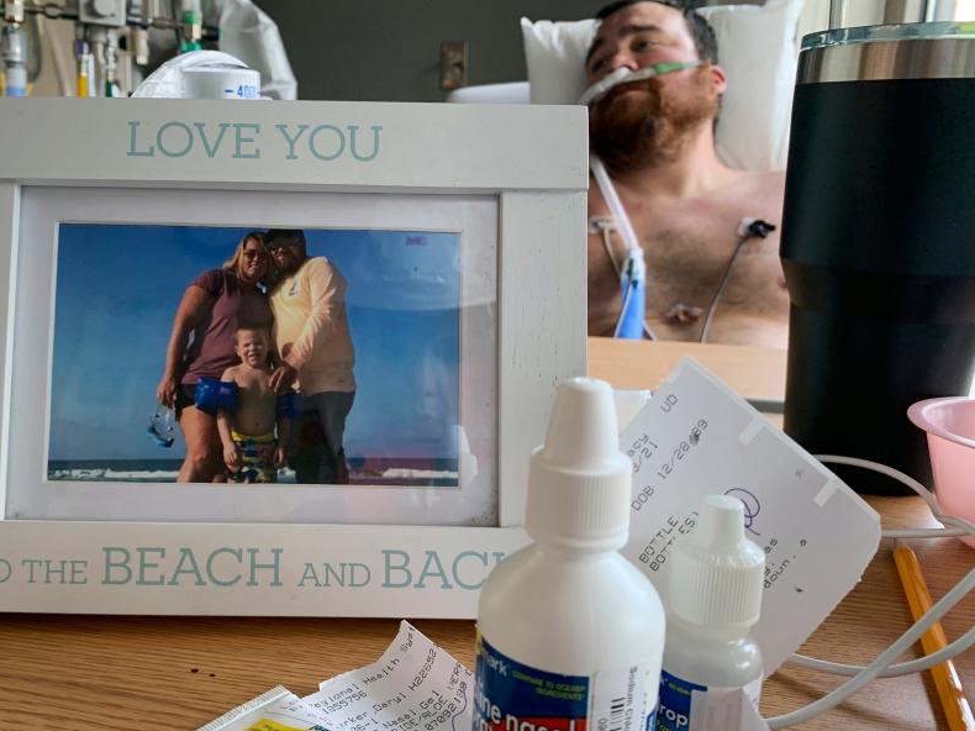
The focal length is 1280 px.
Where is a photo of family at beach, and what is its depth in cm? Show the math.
Location: (254, 357)
Endpoints: (54, 353), (458, 361)
Size in pixels = √((458 − 54)² + (361 − 353)²) = 404 px
True size ≈ 14.8 cm
Distance from the camera = focal length × true size ÷ size in pixels = 1280 × 14.8 ÷ 404 = 46.9 cm
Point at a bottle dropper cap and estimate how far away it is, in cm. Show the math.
Location: (580, 472)
Endpoints: (578, 546), (584, 377)
Size in pixels = √((584 − 578)² + (546 − 377)²) = 169 px
True size ≈ 5.1 cm
Distance from the camera = focal length × true size ÷ size in pixels = 1280 × 5.1 ÷ 169 = 38.6 cm
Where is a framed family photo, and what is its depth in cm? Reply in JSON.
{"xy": [237, 350], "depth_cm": 46.9}
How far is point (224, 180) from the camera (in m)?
0.469
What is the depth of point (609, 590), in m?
0.385
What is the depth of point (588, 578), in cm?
38.6
